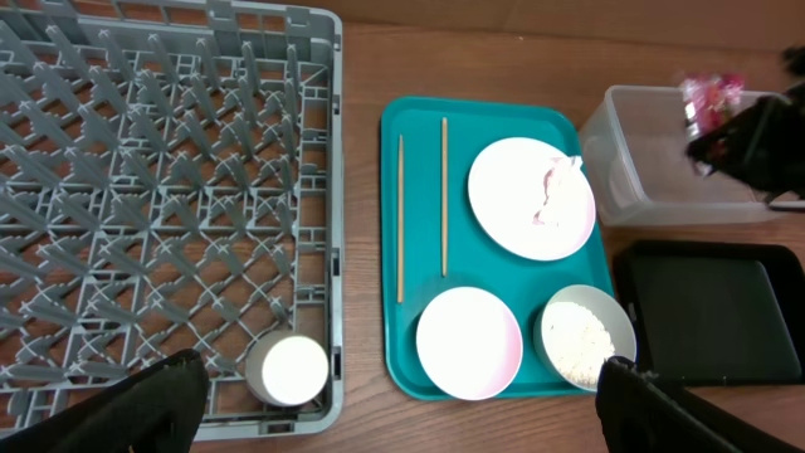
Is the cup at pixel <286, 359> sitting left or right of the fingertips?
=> Left
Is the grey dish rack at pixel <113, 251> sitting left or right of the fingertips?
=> Left
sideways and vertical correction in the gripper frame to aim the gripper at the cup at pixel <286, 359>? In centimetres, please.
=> Left 10.0 cm, down 18.2 cm
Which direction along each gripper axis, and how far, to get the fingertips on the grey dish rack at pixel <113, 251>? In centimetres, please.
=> Left 29.7 cm, down 13.2 cm, forward 29.0 cm
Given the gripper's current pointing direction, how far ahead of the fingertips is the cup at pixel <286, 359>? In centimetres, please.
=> 19.2 cm
